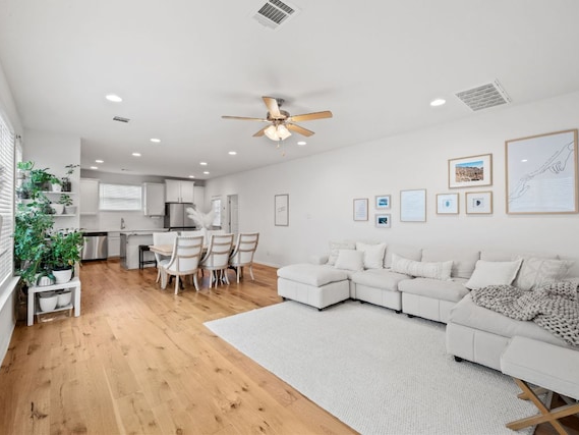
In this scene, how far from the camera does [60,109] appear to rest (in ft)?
11.8

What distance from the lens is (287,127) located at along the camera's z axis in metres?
3.52

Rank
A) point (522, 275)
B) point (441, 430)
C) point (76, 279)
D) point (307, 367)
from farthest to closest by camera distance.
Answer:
point (76, 279) > point (522, 275) > point (307, 367) > point (441, 430)

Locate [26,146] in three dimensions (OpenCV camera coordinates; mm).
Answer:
(-4013, -1089, 4277)

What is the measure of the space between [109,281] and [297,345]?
4660 mm

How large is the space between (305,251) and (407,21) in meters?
4.97

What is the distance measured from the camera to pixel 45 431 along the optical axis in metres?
1.72

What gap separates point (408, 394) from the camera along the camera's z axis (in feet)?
6.66

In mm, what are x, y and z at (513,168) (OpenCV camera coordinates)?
(2891, -629, 3563)

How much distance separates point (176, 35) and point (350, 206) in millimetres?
4106

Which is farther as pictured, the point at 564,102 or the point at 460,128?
the point at 460,128

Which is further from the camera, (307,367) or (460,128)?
(460,128)

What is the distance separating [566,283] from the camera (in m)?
2.59

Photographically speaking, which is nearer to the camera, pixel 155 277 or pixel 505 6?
pixel 505 6

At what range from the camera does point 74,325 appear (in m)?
3.37

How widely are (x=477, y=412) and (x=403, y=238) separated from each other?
10.1 ft

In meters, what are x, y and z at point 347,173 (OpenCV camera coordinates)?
(1.17, -0.88, 5.56)

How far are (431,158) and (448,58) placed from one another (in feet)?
6.88

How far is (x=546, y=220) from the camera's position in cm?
334

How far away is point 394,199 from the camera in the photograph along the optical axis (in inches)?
189

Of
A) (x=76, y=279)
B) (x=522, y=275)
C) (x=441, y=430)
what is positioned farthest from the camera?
(x=76, y=279)

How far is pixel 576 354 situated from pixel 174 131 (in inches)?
204

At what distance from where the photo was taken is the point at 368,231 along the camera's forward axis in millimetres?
5174
